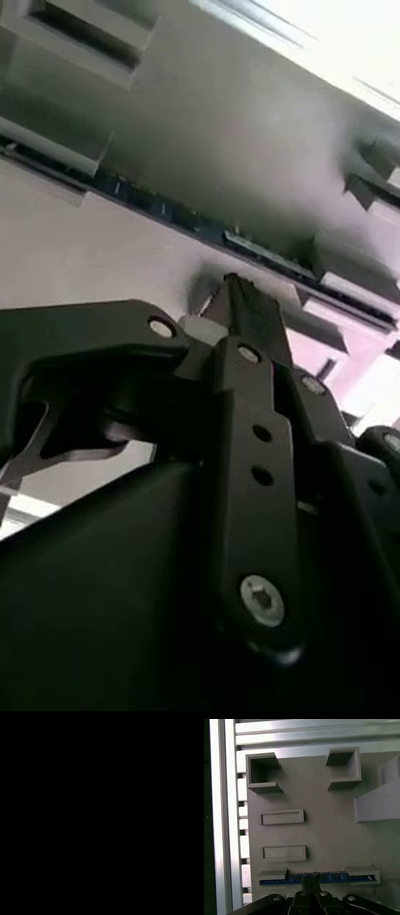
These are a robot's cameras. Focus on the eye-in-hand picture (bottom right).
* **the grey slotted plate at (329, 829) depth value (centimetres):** 21
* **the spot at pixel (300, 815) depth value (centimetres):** 20
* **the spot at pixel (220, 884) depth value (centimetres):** 22
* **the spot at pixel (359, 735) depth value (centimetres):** 22
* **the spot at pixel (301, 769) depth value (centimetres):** 22
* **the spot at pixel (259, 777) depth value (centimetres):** 21
